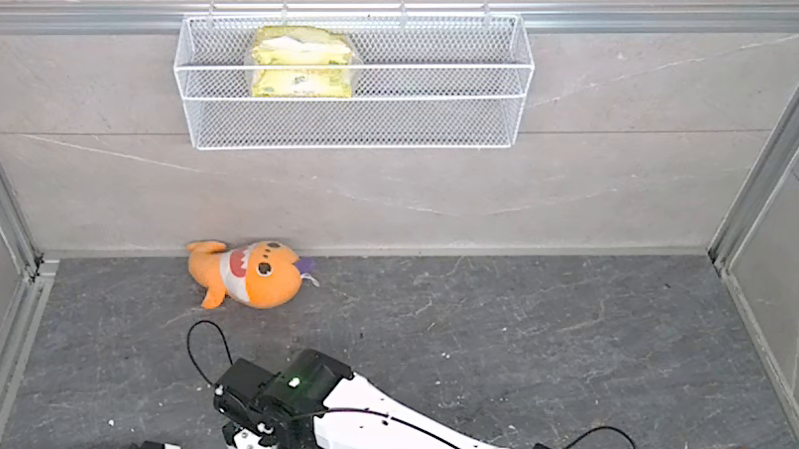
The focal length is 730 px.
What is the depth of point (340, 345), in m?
1.114
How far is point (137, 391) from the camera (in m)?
1.066
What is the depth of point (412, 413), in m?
0.645
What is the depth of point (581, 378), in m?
1.077
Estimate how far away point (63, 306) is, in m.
1.169
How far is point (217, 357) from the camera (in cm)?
109.7
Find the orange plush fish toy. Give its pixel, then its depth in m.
(265, 275), 1.084 m
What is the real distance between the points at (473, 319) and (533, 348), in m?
0.103
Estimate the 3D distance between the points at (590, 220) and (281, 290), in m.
0.534
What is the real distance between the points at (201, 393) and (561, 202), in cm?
65.3
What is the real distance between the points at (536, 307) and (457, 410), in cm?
24.2
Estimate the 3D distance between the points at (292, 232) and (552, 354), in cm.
46.7
